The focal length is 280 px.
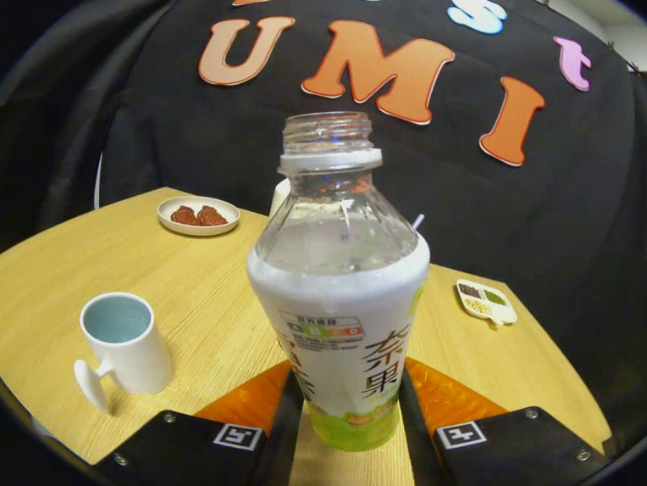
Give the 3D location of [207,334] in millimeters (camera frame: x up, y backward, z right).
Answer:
(-132, -317, -151)

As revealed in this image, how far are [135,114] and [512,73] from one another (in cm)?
127.1

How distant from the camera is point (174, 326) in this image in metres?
0.313

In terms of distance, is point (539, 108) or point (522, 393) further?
point (539, 108)

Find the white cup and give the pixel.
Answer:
(124, 345)

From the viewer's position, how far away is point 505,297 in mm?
547

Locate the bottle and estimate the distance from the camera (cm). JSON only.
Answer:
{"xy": [339, 286], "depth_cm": 7.2}

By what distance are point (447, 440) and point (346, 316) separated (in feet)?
0.198

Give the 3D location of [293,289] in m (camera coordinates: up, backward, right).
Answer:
(-0.015, -0.075, -0.008)

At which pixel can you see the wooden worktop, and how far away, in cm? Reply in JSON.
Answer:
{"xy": [208, 294], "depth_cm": 39.8}

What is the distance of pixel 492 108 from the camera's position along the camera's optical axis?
1.812 feet

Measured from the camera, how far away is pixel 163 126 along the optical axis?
0.765 meters

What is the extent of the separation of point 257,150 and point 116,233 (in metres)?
0.455

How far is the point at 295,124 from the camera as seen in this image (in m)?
0.079

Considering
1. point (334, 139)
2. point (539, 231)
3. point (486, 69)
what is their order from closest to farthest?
point (334, 139) → point (486, 69) → point (539, 231)

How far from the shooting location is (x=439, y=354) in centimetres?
35.8

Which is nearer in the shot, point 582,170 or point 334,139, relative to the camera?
point 334,139

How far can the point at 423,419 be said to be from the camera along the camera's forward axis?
0.268 ft

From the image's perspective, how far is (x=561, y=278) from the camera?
66.5 centimetres

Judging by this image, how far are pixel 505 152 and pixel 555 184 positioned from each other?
20.5cm
